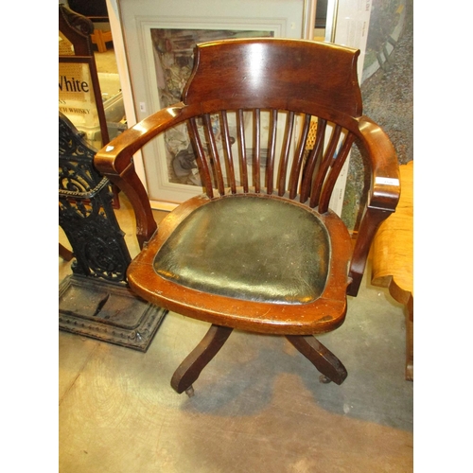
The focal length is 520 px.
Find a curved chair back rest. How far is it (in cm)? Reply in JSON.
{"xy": [273, 115], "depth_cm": 132.6}
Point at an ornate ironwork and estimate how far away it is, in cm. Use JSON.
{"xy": [96, 254], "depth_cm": 163.0}
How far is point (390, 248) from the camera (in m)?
1.26
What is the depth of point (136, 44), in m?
1.66
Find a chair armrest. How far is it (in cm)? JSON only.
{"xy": [376, 197], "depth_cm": 98.7}
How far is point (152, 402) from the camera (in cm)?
140.9
